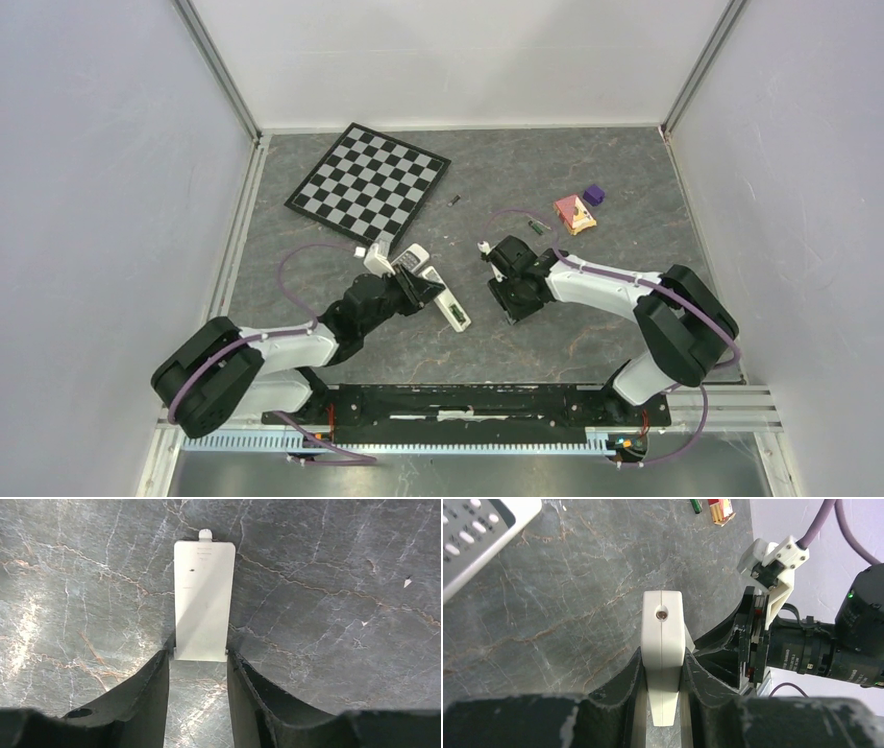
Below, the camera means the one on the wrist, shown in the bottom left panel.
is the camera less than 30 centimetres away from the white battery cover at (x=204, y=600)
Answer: Yes.
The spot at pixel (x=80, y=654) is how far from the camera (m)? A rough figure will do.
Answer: Approximately 0.15 metres.
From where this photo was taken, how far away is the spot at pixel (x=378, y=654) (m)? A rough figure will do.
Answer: Approximately 0.15 metres.
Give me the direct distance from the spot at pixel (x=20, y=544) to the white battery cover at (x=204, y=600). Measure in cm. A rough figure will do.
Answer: Approximately 8 centimetres.
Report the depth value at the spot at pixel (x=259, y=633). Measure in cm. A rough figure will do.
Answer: Approximately 14 centimetres.
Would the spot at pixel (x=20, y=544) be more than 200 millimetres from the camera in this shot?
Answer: No.
